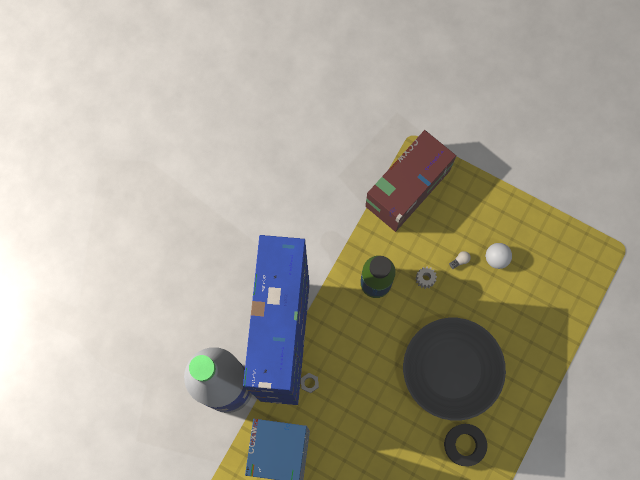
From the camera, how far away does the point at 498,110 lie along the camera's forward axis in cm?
148.3

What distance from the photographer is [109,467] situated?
53.43 inches

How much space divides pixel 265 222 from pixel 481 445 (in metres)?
0.470

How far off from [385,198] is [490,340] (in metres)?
0.264

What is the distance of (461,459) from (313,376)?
247 mm

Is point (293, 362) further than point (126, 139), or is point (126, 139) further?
point (126, 139)

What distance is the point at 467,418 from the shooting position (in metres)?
1.346

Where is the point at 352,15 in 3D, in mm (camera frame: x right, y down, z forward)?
(54, -372, 1524)

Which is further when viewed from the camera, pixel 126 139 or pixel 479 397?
pixel 126 139

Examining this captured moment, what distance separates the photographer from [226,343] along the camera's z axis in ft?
4.589

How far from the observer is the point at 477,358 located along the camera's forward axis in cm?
138.5

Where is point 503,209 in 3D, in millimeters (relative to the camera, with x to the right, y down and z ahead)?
(288, -48, 1443)

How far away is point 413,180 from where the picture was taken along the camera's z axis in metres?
1.374

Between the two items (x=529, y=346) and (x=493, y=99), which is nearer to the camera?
(x=529, y=346)

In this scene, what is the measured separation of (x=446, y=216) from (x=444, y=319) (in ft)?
0.552

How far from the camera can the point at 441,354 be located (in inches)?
54.61

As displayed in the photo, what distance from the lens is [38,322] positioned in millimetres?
1408
